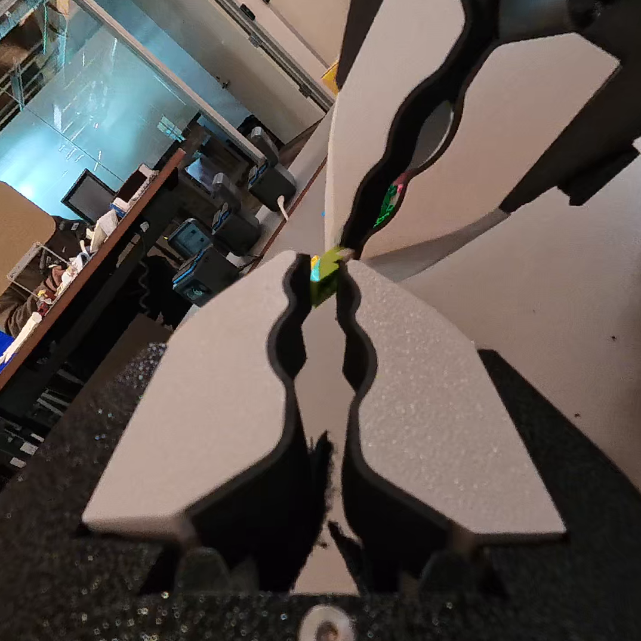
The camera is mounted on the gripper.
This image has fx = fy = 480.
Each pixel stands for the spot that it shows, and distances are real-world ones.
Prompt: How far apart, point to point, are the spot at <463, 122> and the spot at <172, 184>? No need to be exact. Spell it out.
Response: one hundred ninety-three centimetres

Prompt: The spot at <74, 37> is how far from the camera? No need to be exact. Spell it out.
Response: three hundred seventy-five centimetres

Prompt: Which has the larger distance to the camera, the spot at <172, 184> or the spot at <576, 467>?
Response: the spot at <172, 184>

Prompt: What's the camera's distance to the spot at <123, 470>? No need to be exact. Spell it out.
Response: seven centimetres

